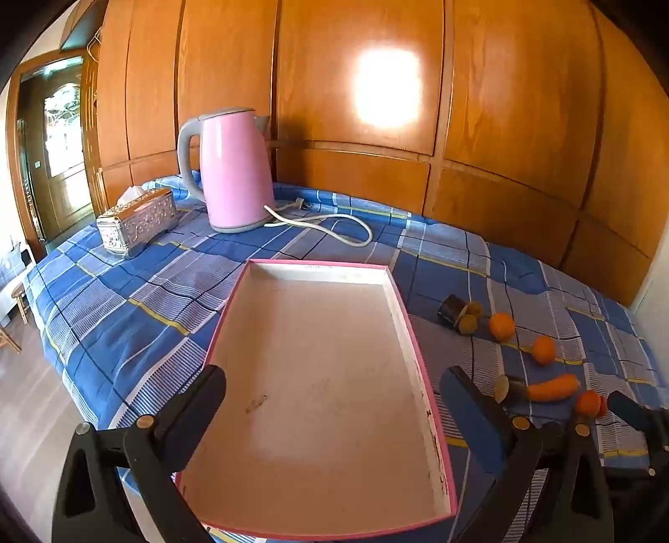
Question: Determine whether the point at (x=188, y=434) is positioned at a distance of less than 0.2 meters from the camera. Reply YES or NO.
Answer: YES.

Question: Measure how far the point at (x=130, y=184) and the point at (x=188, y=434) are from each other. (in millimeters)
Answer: 1219

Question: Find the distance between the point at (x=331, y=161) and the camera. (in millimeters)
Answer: 533

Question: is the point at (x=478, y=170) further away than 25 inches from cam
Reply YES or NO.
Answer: NO.

